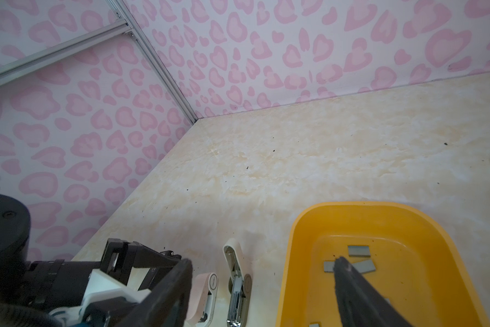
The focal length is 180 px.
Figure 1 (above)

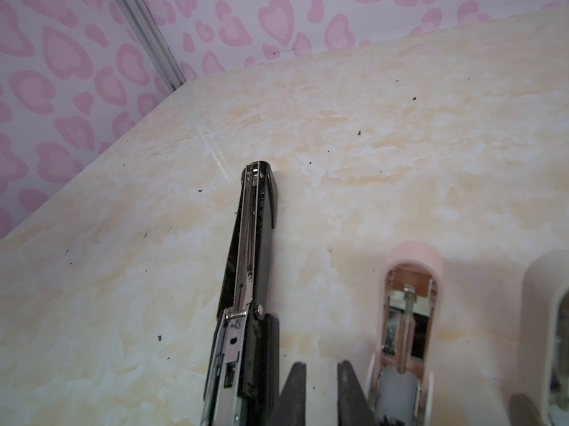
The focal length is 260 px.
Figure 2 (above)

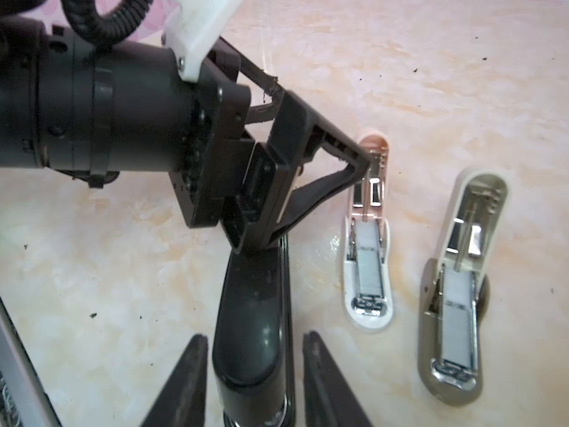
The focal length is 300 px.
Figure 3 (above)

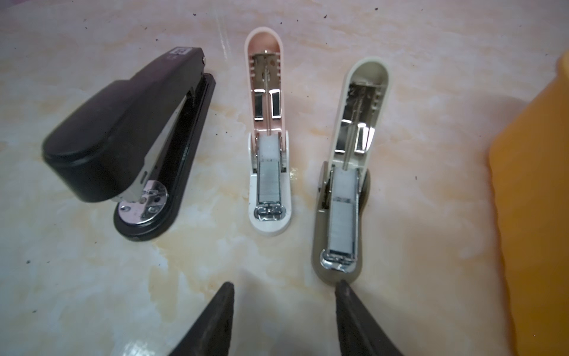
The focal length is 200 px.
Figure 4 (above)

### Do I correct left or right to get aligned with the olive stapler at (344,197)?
right

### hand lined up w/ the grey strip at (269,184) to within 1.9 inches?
yes

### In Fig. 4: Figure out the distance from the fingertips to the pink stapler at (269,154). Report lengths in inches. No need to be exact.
about 3 inches

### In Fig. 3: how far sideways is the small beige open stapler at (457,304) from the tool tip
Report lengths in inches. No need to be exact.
right by 4 inches

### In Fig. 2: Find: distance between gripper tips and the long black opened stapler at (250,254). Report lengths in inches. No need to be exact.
about 4 inches

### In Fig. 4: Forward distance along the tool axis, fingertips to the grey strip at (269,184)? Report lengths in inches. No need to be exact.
about 2 inches

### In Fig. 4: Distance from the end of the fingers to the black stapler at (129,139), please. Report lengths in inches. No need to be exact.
about 4 inches

